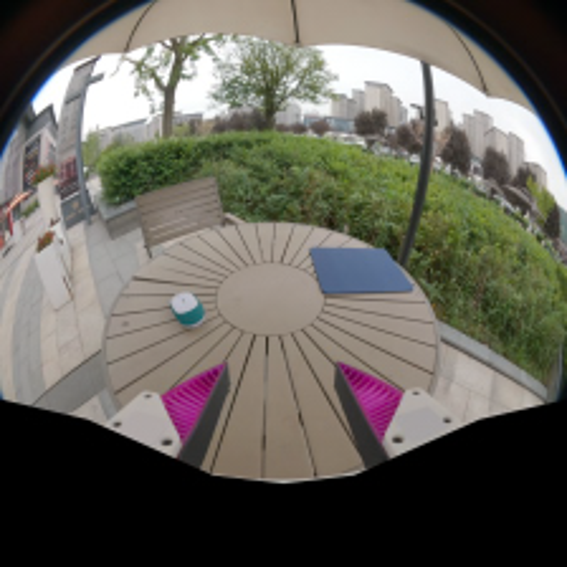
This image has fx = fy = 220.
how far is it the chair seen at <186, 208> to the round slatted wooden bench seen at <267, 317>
915 mm.

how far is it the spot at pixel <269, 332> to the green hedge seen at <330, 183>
1841 mm.

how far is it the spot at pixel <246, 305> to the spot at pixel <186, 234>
826 mm.

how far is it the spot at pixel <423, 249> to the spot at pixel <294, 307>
1451 mm.

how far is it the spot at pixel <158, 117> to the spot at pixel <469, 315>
5991 mm.

